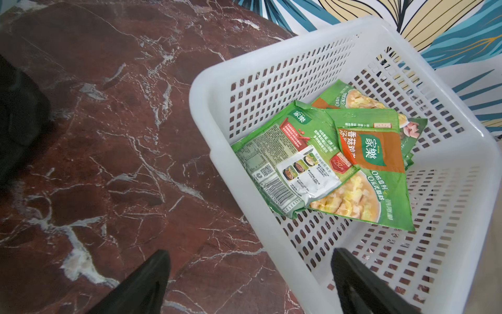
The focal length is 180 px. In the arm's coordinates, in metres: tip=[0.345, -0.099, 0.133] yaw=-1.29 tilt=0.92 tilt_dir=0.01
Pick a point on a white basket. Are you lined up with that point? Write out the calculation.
White basket: at (206, 114)
Spot straight below the gripper: (216, 246)
Gap right in the image ≈ -0.029 m
Gap up in the image ≈ 0.090 m
Image right, in the arm's axes = (cos(yaw), sin(yaw)) = (cos(-1.29), sin(-1.29)) = (0.277, -0.961)
Image up, in the arm's axes = (-sin(yaw), cos(yaw)) = (0.961, 0.277)
Move = gap right × image right + gap up × image up = -0.029 × (0.277, -0.961) + 0.090 × (0.961, 0.277) = (0.078, 0.053) m
Goal = tip + move = (0.345, -0.099) + (0.078, 0.053) = (0.423, -0.046) m
Length of the move = √(0.078² + 0.053²) = 0.094 m
Lined up (within 0.02 m)? 0.094 ≥ 0.02, so no
